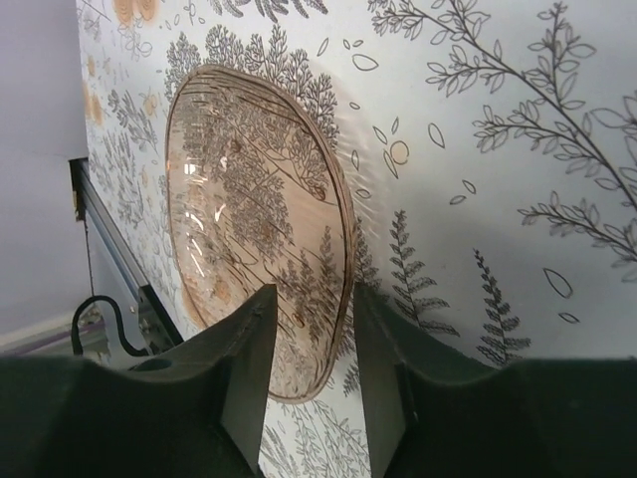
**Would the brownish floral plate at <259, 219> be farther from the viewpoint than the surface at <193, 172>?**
Nope

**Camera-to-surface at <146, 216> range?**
~12.9 in

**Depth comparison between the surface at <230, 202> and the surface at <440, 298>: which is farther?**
The surface at <230, 202>

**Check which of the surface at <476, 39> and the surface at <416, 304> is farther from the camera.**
The surface at <416, 304>

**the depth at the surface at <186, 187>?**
~10.0 in

